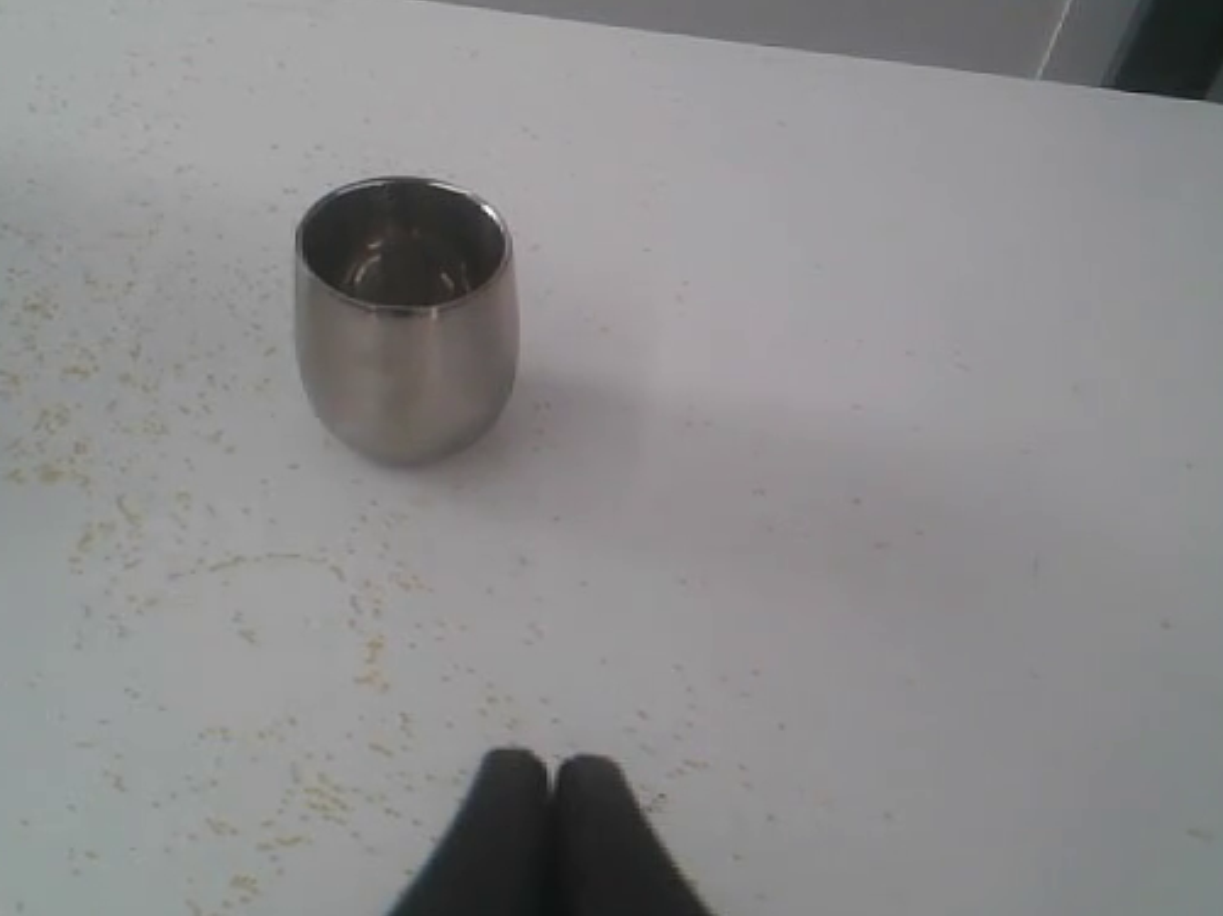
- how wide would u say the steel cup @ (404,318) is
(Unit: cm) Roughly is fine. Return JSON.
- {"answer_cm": 7}
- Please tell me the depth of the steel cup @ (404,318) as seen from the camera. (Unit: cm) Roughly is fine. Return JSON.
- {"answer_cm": 36}
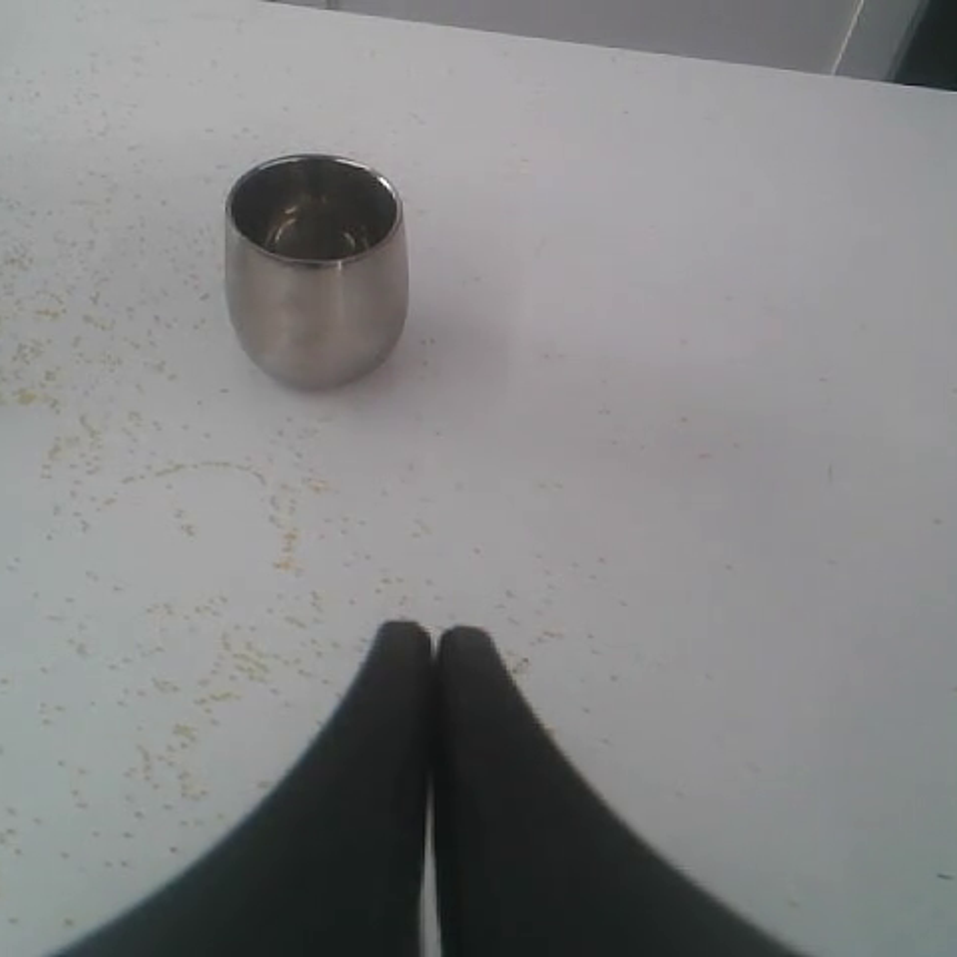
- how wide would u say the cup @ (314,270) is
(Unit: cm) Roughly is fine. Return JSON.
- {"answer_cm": 7}
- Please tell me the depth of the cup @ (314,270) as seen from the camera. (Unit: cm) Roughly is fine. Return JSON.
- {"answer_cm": 36}
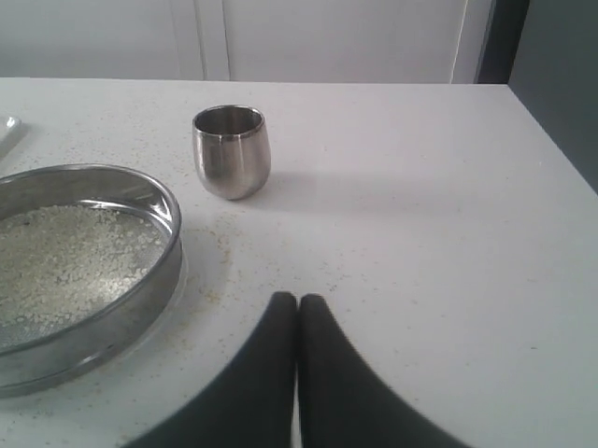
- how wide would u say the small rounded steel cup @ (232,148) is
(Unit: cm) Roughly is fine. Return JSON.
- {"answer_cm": 7}
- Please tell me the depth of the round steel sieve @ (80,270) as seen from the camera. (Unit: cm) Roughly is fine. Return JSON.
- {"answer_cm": 38}
